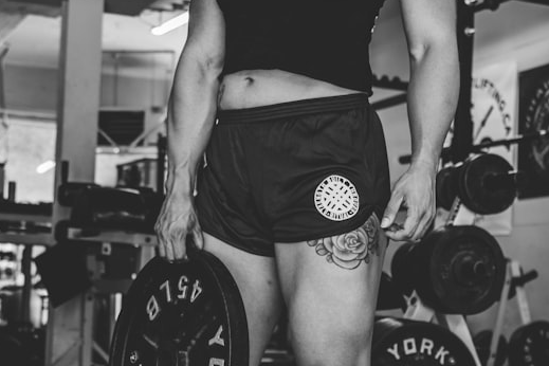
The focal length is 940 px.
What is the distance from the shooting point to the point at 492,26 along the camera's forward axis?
664 centimetres

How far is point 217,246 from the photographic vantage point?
1.35 metres

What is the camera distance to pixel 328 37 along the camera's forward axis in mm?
1300

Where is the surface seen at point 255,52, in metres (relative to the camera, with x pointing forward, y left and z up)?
(1.33, 0.03, 0.18)

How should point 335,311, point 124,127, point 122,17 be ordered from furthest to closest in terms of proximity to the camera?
point 124,127 > point 122,17 > point 335,311

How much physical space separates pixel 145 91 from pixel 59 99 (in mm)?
7129

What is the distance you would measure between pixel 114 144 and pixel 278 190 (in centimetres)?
1039

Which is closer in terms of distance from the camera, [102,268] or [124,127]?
[102,268]

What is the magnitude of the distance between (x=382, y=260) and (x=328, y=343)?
0.50 ft

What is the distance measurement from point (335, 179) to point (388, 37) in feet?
22.8

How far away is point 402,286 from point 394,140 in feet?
17.4

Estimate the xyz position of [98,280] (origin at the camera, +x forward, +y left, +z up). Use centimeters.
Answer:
(420, 79, -44)

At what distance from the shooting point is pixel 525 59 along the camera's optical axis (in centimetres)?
623

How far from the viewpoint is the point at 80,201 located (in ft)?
12.0

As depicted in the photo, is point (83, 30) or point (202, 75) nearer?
point (202, 75)

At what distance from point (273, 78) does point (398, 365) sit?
55.4 inches

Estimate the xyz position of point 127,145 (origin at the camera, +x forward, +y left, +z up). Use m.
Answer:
(11.40, 1.78, 0.45)

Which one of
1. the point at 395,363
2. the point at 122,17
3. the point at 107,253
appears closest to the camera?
the point at 395,363

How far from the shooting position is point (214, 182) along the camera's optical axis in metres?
1.37

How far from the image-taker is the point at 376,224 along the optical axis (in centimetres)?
128

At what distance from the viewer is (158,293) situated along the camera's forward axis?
1.36 meters

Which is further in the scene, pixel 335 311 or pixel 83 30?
pixel 83 30

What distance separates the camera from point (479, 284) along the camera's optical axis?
272 centimetres
